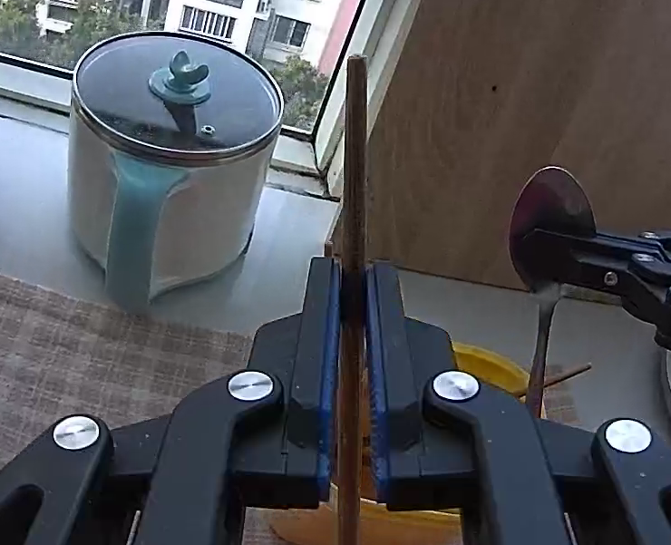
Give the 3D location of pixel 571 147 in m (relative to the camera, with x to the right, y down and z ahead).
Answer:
(0.224, -0.111, 0.487)

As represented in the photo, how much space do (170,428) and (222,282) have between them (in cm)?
41.7

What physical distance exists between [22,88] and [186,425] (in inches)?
23.26

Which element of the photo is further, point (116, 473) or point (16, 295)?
point (16, 295)

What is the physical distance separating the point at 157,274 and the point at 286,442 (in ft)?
1.195

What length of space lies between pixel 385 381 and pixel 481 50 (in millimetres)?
405

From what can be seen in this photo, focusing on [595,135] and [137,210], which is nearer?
[137,210]

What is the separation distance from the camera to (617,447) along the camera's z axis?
0.231 feet

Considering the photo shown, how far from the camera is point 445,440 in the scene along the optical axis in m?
0.080

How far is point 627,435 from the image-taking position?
72mm

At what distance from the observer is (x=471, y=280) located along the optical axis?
587 mm

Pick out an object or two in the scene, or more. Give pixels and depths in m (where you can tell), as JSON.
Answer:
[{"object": "metal spoon", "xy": [551, 220], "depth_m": 0.196}, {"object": "brown chopstick", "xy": [354, 189]}, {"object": "bucket", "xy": [483, 365]}]

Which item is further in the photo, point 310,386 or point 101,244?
point 101,244

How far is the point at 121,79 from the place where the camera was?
382mm

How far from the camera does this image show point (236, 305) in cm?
47.7

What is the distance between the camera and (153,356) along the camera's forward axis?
1.361 feet

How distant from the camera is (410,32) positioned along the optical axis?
413 millimetres

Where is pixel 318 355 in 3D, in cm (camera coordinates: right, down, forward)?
(-0.3, 1.4, 9.1)
